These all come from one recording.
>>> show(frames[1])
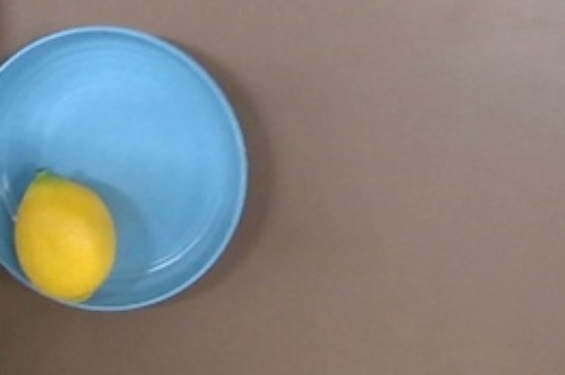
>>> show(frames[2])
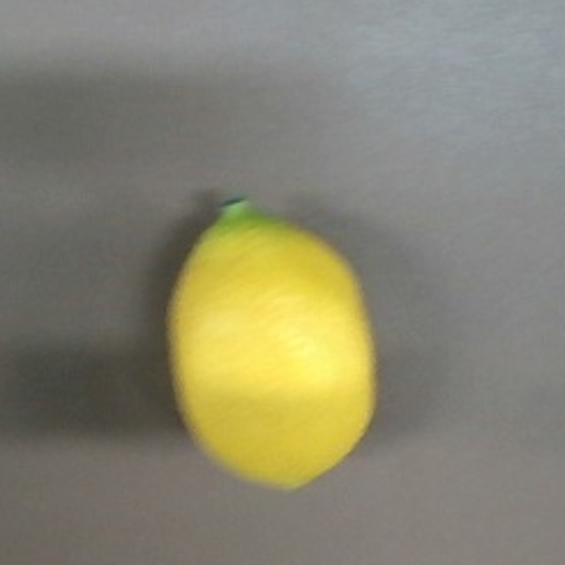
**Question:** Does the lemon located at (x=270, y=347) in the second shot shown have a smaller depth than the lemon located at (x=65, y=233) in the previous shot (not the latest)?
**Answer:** yep

